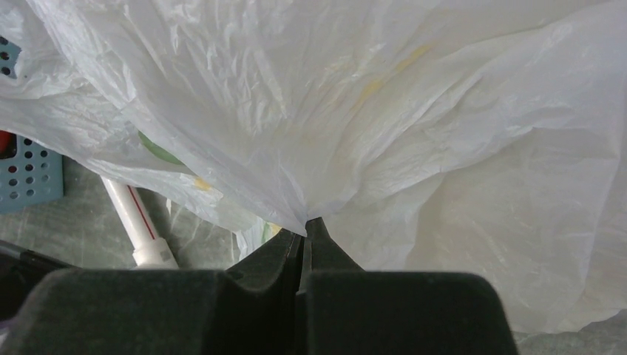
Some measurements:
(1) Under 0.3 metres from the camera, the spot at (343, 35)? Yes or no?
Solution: yes
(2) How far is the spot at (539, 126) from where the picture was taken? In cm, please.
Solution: 21.1
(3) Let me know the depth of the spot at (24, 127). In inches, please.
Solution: 11.4
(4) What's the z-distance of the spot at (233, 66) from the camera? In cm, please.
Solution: 21.5
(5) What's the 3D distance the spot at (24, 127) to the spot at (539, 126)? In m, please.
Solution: 0.424
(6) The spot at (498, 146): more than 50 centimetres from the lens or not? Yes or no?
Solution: no
